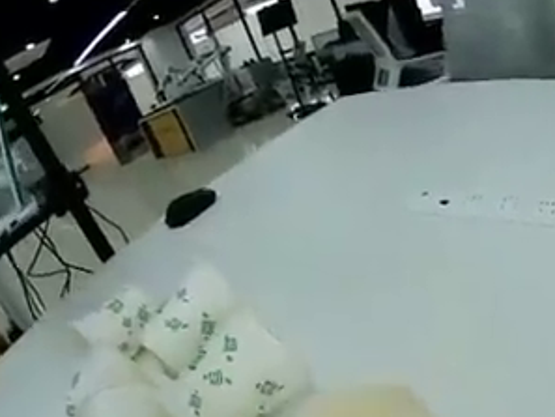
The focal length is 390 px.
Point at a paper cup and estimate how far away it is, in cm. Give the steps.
Pixel: (189, 316)
Edge pixels: (159, 360), (223, 279)
Apparent size = √((223 − 159)² + (360 − 279)²) = 103 px
Physical size ≈ 8.5 cm
Depth = focal length × physical size / apparent size = 390 × 8.5 / 103 = 32.2 cm
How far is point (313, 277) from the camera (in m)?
0.38
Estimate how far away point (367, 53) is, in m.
3.28
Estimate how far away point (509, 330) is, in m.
0.24
